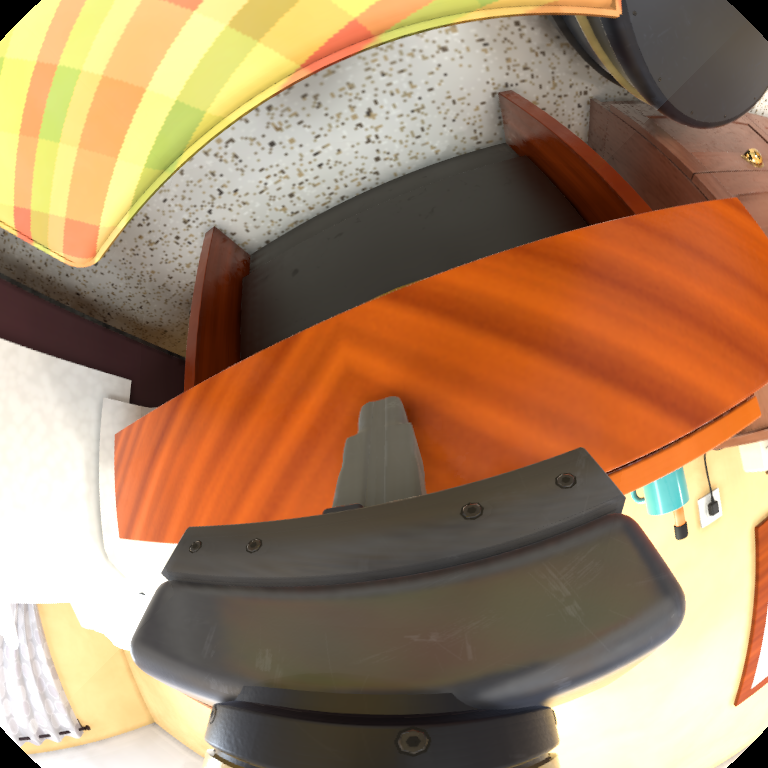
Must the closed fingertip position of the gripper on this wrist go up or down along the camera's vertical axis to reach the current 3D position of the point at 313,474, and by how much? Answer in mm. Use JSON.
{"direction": "down", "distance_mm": 36}

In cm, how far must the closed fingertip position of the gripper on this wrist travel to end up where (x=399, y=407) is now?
1.9

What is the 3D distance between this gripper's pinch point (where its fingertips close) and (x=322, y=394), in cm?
4.7

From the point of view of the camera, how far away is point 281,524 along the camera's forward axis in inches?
2.67

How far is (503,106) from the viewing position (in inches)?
16.88

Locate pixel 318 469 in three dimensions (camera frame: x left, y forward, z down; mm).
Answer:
(37, 169, 49)

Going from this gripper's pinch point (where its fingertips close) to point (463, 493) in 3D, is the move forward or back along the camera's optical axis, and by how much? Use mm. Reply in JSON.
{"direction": "back", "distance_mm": 93}

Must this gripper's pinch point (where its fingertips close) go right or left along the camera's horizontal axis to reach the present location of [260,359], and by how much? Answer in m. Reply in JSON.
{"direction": "left", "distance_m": 0.089}

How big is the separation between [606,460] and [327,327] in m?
0.17

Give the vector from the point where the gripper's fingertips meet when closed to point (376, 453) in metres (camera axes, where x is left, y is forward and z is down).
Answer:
(0.003, -0.046, 0.009)

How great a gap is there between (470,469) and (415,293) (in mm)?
103

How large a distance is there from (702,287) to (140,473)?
488 mm

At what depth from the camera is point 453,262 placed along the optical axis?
0.47 meters

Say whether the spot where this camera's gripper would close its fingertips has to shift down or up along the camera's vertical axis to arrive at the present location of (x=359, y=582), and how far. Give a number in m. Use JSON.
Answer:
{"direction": "down", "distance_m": 0.021}

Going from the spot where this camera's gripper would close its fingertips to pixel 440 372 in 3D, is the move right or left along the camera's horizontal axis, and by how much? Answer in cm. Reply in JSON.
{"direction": "right", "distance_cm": 2.8}

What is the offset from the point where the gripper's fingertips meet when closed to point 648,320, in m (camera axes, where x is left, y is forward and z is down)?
(-0.141, -0.034, -0.050)

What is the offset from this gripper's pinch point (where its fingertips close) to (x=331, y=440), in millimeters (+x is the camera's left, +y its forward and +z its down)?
(30, 16, 16)

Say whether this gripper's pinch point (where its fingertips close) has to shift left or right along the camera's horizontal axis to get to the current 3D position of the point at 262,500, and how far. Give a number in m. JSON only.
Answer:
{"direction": "left", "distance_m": 0.078}

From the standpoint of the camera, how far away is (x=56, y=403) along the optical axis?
305 mm

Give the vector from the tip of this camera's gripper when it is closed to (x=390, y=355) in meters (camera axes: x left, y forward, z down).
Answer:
(-0.003, 0.016, -0.032)
